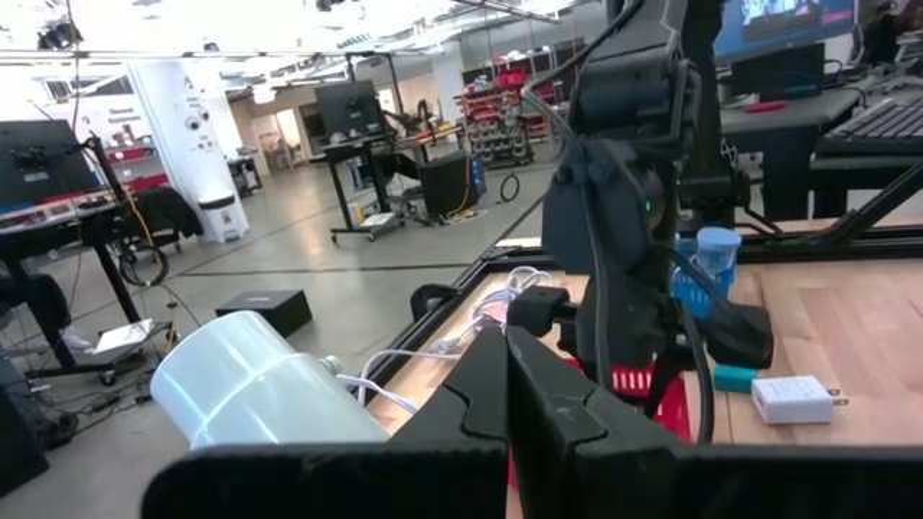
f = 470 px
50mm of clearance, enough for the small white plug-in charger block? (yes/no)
Yes.
